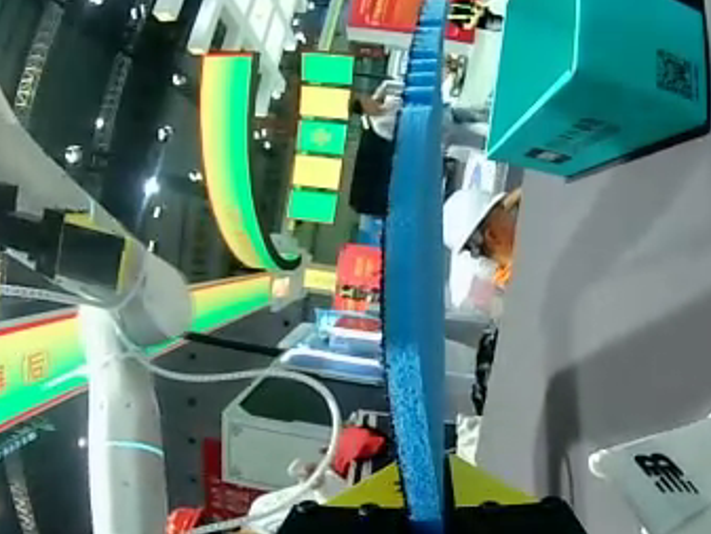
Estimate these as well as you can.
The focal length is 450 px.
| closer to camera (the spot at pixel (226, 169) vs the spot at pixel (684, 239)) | The spot at pixel (684, 239) |
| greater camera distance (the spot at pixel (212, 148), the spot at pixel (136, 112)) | The spot at pixel (212, 148) |
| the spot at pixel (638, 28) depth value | 0.3 m |
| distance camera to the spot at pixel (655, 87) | 0.3 m |
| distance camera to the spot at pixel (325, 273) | 7.8 m |
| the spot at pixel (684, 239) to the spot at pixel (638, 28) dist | 0.2 m |
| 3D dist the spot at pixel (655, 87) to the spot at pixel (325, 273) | 7.6 m |
